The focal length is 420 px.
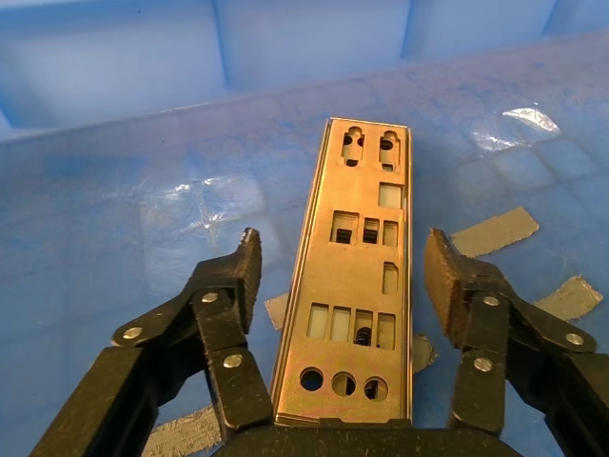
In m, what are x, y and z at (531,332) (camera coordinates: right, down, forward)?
(0.060, 0.028, 0.106)

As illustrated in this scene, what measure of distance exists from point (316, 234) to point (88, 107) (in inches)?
6.60

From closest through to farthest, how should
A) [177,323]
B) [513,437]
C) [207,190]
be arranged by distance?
[177,323] → [513,437] → [207,190]

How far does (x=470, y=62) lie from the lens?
1.002 feet

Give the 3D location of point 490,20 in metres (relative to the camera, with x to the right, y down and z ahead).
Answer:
(0.137, -0.153, 0.298)

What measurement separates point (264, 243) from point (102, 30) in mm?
141

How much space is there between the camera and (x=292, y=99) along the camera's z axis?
273 millimetres

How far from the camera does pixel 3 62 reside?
21.8 centimetres

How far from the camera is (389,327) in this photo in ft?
0.489

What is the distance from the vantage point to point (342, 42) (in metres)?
0.271

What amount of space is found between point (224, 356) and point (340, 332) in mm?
62

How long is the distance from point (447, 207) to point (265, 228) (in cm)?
9.7

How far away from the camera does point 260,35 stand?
0.821 ft

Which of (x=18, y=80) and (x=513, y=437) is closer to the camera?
(x=513, y=437)

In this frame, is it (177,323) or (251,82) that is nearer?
(177,323)

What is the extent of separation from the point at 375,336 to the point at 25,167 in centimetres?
21.2

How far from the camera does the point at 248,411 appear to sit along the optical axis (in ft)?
0.261

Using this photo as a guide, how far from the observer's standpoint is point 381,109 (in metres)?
0.268

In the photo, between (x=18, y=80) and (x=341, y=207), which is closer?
(x=341, y=207)

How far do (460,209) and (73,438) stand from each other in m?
0.193

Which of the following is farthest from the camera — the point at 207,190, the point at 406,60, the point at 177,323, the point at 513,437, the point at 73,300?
the point at 406,60

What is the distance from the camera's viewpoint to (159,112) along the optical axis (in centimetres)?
26.2

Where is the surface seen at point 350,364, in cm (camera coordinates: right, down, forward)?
(1.6, 4.6, 13.8)
